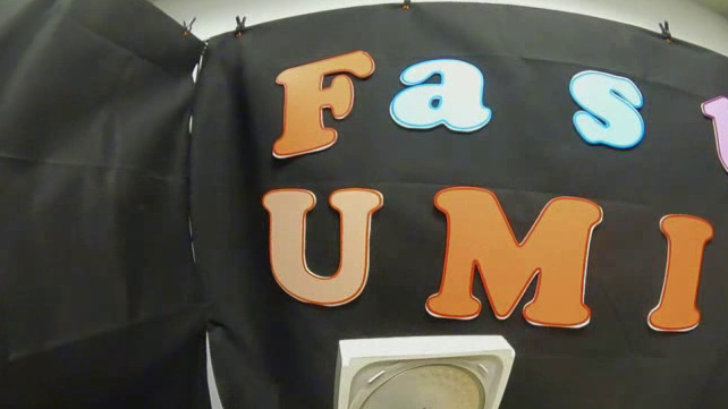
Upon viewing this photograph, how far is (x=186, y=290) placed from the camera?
0.838 m

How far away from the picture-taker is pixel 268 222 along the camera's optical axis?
2.876 feet

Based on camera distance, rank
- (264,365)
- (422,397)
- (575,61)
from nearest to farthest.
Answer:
1. (422,397)
2. (575,61)
3. (264,365)

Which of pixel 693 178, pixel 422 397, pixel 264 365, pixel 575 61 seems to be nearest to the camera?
pixel 422 397

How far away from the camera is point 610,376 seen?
556 millimetres

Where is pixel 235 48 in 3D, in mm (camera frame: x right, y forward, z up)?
(-403, 996, 578)

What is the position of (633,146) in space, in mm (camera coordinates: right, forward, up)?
(574, 630, 183)

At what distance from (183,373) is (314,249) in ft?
1.641

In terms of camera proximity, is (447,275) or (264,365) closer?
(447,275)

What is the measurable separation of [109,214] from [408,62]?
77.0 cm

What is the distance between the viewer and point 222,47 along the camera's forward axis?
1013 millimetres

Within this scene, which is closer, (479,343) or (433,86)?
(479,343)

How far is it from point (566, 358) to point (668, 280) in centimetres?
30.7

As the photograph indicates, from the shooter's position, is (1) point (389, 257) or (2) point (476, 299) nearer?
(2) point (476, 299)

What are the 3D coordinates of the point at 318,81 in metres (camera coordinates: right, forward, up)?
(-0.120, 0.874, 0.362)

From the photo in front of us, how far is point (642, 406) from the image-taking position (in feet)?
1.676

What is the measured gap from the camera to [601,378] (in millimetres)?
562

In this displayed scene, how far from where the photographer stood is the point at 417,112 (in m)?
0.783

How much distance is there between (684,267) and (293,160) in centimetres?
94.5

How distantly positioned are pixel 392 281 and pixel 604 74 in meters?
0.752

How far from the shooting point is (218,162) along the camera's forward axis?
3.044ft

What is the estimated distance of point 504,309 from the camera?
0.651 meters

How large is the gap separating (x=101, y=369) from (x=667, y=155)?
1315mm
